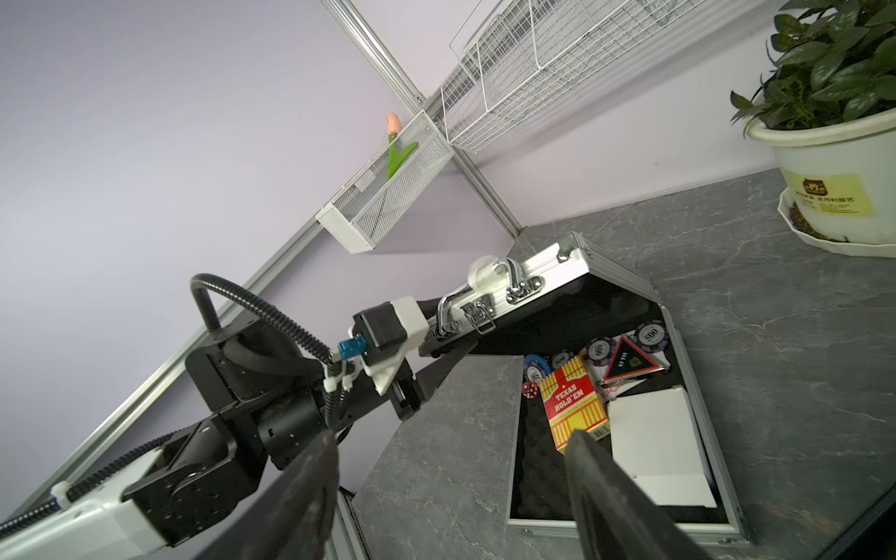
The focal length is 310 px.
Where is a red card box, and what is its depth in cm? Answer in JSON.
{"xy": [572, 402], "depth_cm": 33.9}
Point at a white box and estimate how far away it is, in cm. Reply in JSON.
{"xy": [654, 437], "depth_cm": 26.2}
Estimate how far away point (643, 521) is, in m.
0.061
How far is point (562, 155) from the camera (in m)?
0.653
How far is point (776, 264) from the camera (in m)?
0.348
